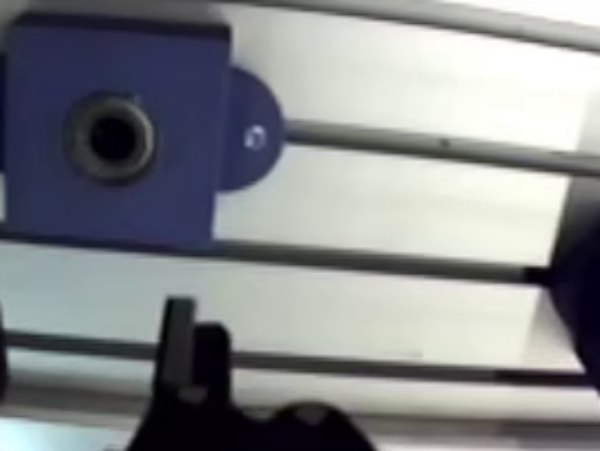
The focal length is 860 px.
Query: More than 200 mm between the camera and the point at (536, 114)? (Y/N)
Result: Y
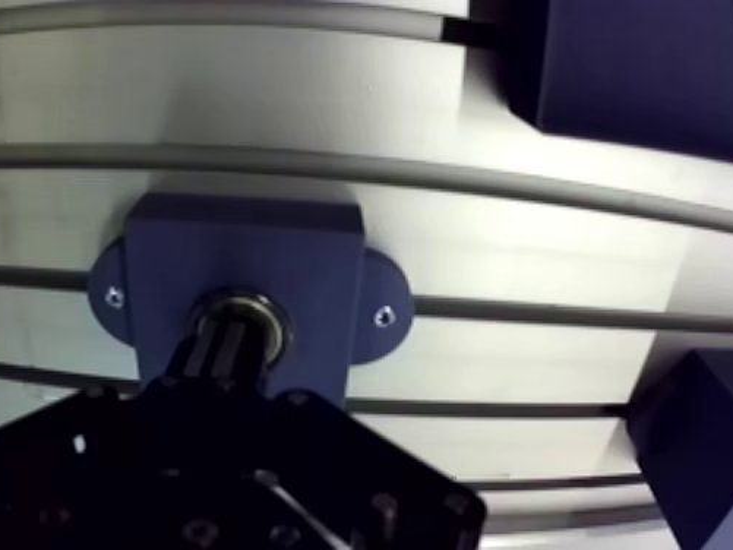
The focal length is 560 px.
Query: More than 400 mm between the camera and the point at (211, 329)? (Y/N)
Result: N
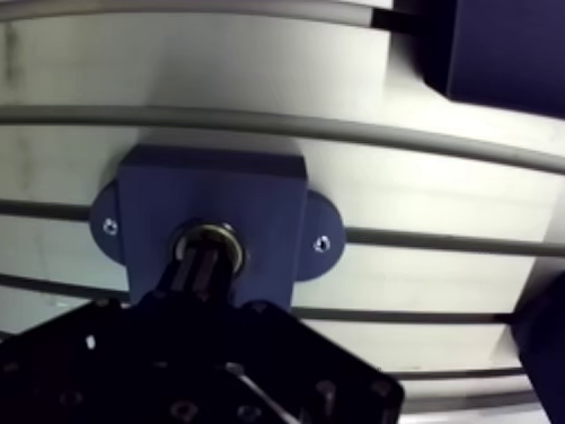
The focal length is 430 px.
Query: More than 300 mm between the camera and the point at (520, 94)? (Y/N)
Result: N
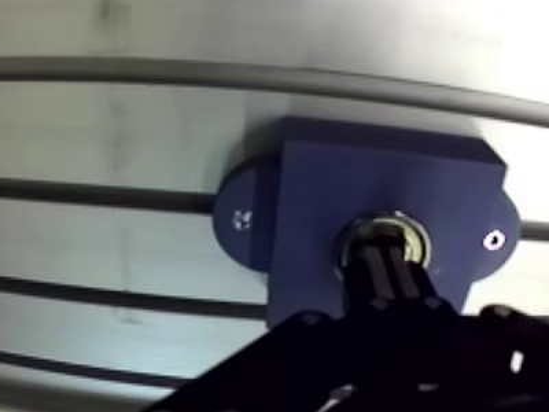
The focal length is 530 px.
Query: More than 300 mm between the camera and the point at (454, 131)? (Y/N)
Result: N
